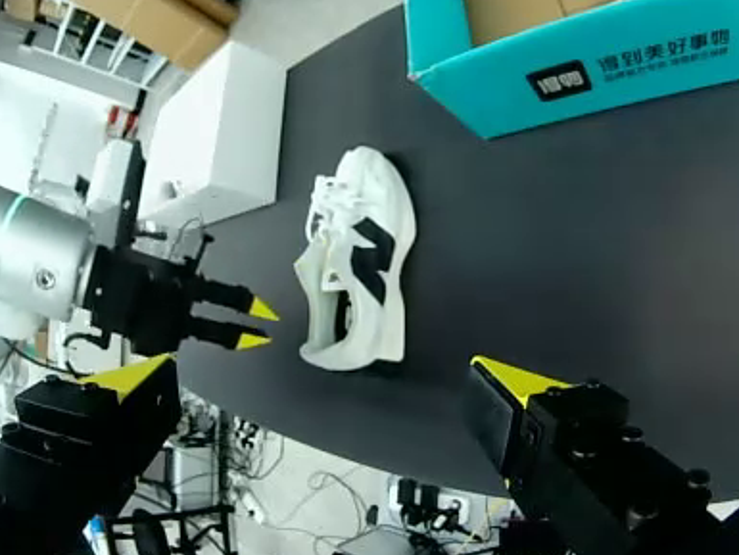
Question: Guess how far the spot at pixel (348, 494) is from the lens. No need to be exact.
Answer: 1.5m

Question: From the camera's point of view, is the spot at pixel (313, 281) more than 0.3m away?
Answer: yep

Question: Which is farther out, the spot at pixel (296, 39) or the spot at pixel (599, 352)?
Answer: the spot at pixel (296, 39)

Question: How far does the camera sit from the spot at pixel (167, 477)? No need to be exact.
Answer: 1.8m

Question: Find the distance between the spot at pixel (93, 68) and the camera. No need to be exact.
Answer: 3.7m

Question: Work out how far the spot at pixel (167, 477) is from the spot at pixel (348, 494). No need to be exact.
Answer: 1.0m

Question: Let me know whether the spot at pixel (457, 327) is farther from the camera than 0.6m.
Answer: nope

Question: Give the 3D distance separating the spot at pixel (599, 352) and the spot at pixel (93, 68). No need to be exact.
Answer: 5.6m

